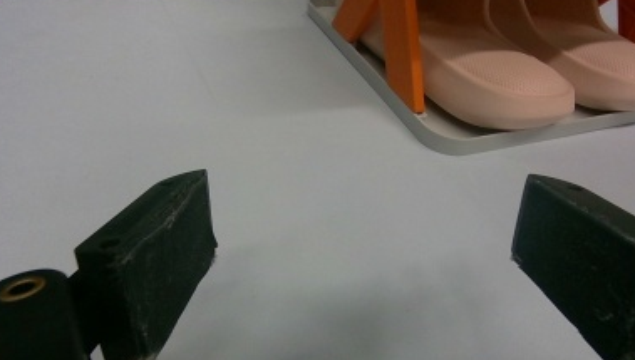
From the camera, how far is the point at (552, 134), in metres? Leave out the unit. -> 0.232
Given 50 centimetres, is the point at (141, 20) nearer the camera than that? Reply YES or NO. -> YES.
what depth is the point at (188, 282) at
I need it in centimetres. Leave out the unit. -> 8.6
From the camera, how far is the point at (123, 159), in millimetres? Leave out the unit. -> 191
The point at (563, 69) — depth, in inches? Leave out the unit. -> 9.8
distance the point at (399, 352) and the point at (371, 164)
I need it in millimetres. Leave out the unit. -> 102
